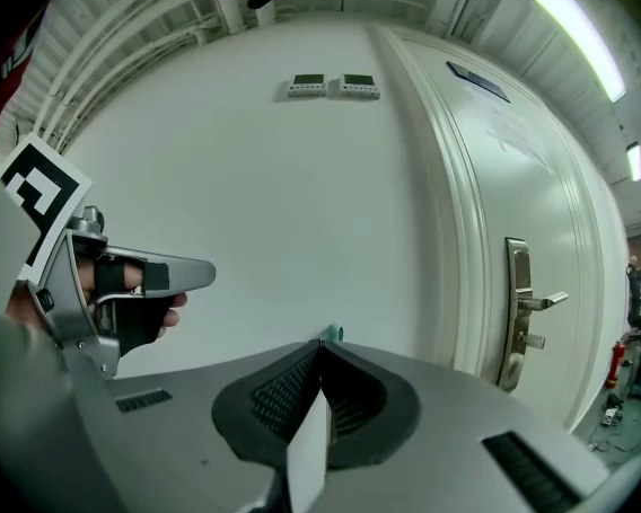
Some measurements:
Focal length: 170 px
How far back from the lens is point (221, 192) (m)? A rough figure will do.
0.25
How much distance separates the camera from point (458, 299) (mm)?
203
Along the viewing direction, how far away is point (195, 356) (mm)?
218
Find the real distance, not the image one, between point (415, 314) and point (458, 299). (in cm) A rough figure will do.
7
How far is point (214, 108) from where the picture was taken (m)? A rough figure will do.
0.29
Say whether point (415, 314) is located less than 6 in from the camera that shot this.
No
